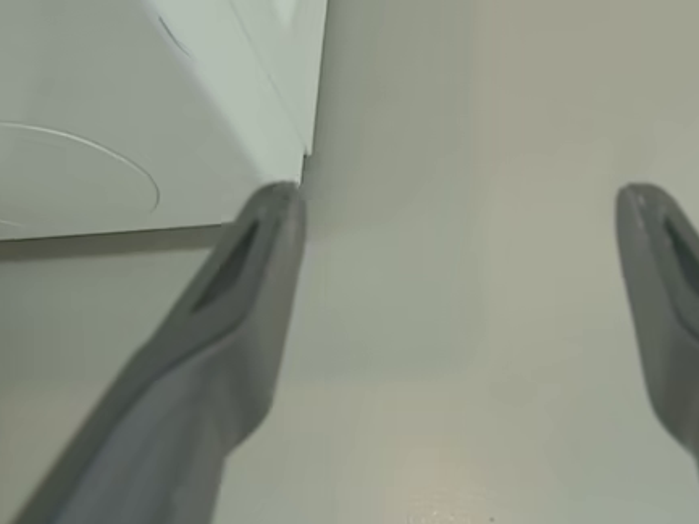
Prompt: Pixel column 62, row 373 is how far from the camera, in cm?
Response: Close to 45.3 centimetres.

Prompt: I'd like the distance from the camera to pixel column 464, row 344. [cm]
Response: Somewhere near 40.4 centimetres.

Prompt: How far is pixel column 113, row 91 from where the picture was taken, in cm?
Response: Somewhere near 32.5 centimetres.

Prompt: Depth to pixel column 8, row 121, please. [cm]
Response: Roughly 34.9 centimetres from the viewpoint.

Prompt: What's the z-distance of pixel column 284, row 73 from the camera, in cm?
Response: 42.5 centimetres from the camera.

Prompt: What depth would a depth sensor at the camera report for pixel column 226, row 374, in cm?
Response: I'd estimate 8.7 centimetres.

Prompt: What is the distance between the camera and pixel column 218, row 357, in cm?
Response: Depth: 8.5 centimetres.

